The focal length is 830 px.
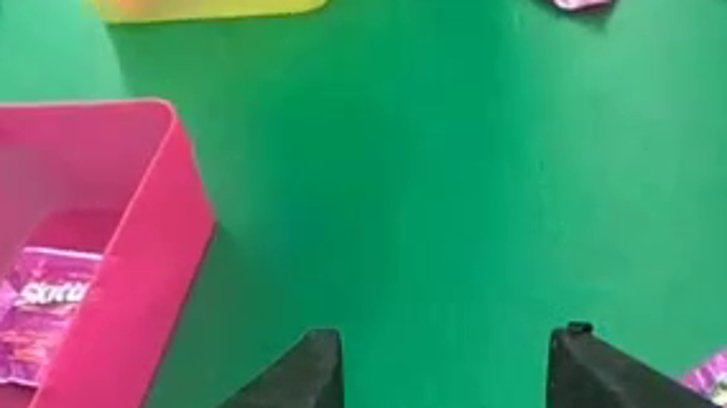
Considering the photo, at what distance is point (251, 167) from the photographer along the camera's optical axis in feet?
1.400

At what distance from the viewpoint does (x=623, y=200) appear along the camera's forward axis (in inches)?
13.86

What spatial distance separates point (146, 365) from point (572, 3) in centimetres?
28.4

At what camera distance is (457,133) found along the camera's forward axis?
40.5cm

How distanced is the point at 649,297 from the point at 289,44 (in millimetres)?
263

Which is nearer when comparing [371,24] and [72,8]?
[371,24]

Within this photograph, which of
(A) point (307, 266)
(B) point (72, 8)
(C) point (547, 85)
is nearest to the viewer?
(A) point (307, 266)

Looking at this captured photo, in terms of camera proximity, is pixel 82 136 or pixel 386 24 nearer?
pixel 82 136

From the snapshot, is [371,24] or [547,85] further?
[371,24]

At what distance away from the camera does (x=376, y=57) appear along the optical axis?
18.05 inches

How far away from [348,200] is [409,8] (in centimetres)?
14.5

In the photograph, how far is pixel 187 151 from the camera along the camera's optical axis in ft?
1.218

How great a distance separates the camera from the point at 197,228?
1.270 ft

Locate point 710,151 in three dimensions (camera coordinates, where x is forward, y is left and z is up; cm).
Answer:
(35.7, -15.1, 2.3)

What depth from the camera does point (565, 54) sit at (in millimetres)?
421

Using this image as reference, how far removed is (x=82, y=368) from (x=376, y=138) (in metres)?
0.184

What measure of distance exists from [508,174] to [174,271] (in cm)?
15.7

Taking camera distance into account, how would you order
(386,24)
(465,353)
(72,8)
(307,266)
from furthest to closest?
1. (72,8)
2. (386,24)
3. (307,266)
4. (465,353)

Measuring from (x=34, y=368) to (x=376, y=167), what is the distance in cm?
18.0

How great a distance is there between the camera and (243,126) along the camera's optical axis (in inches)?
17.73

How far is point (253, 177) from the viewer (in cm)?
42.2

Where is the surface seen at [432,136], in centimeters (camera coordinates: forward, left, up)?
(40.8, -3.4, 3.3)

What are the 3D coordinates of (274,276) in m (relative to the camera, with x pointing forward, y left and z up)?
(0.375, 0.040, -0.033)
